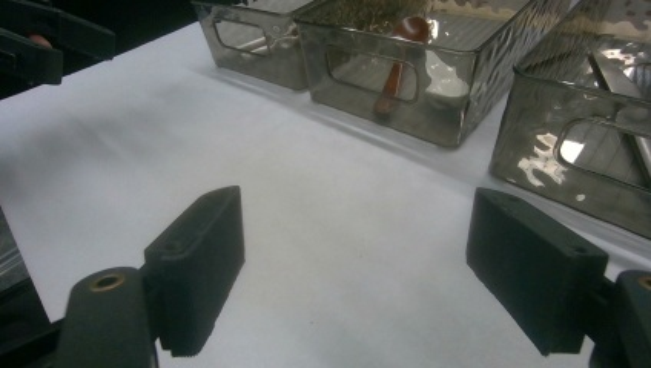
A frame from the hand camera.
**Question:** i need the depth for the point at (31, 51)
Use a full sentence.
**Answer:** Relative to the camera, the point at (31, 51) sits at a depth of 0.206 meters.

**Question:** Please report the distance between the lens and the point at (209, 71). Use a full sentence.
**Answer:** The depth at the point at (209, 71) is 0.404 meters.

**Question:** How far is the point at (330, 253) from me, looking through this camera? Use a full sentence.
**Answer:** From the lens, the point at (330, 253) is about 0.201 meters away.

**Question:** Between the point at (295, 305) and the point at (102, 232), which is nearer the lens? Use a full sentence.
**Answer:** In the depth comparison of the point at (102, 232) and the point at (295, 305), the closer one is the point at (295, 305).

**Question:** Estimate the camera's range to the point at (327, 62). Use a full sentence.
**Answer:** The z-distance from the camera to the point at (327, 62) is 0.275 meters.

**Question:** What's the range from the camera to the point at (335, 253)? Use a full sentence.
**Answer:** The distance from the camera to the point at (335, 253) is 0.200 meters.

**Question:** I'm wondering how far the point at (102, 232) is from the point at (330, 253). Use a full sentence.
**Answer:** The distance from the point at (330, 253) to the point at (102, 232) is 0.167 meters.

